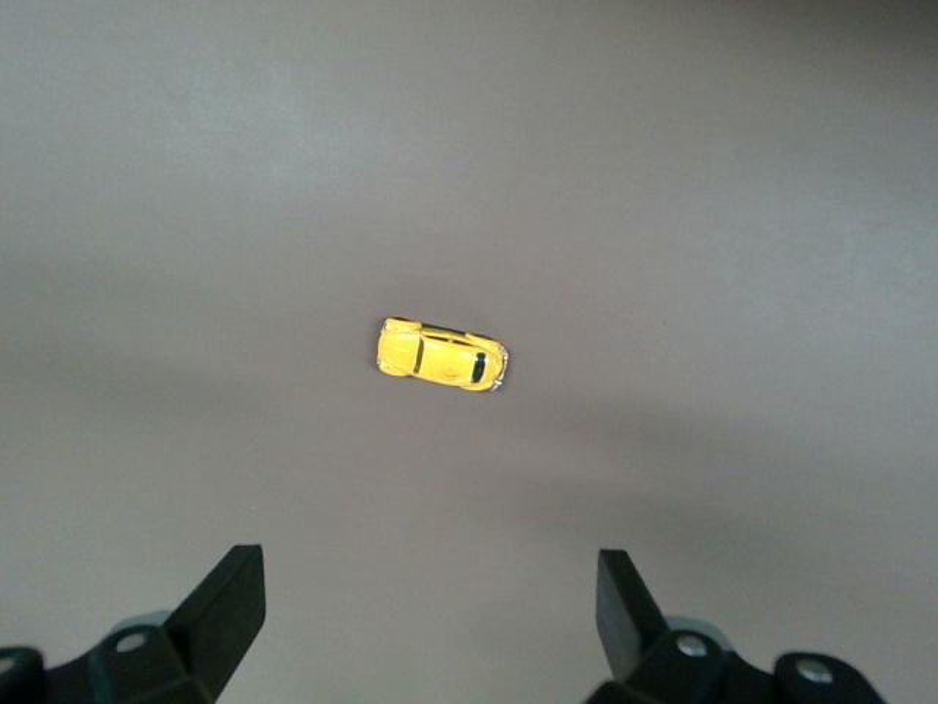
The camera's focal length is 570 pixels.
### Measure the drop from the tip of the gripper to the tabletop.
33.6 cm.

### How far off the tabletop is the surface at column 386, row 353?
2.4 cm.

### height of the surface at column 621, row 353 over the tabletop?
0.0 cm.

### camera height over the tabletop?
48.6 cm.

